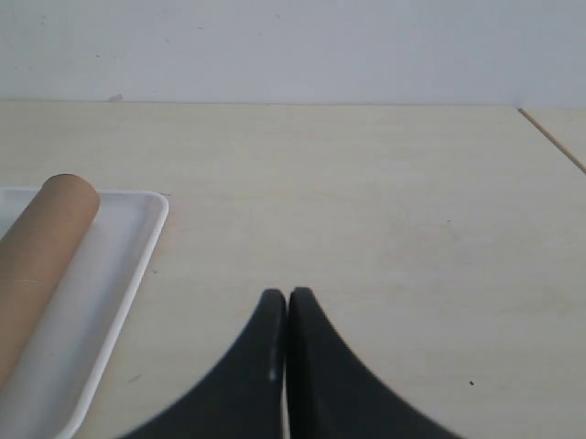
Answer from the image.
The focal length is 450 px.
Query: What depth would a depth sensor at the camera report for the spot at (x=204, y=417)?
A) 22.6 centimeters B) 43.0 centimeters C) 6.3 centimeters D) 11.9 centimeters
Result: C
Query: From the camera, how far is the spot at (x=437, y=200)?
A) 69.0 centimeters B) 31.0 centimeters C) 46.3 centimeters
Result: C
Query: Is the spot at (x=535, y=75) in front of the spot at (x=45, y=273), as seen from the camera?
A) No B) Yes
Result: A
